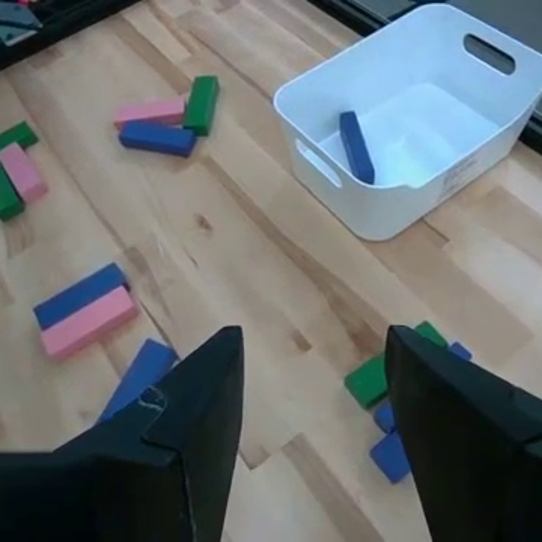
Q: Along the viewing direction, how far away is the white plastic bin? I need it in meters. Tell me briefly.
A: It's 0.456 m away.
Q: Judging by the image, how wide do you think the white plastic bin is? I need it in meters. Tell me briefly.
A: I'd say 0.211 m.
